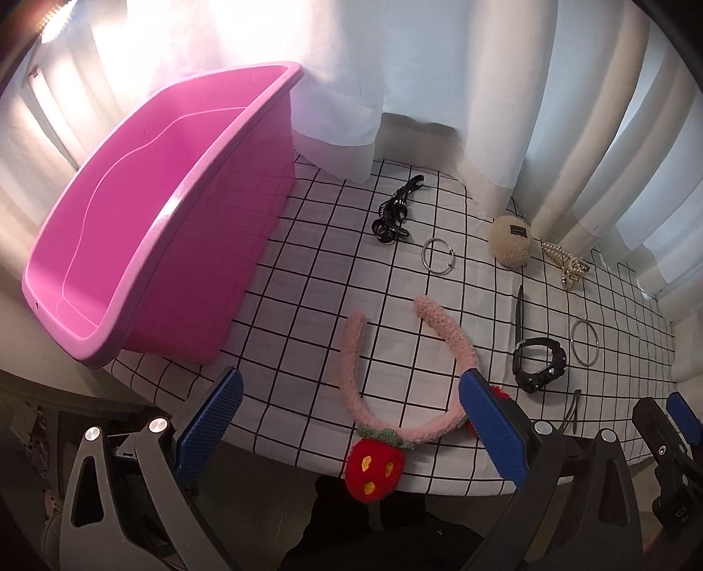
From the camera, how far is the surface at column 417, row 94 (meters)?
Roughly 0.293 m from the viewpoint.
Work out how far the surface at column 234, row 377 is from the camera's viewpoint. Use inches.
The depth is 3.9 in.
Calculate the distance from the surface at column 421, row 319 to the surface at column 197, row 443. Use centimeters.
Best guess: 26.9 cm.
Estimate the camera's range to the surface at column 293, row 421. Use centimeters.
Roughly 25.3 cm from the viewpoint.
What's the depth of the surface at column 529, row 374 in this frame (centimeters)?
Maybe 24.0 cm.
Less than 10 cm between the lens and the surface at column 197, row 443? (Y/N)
Y.
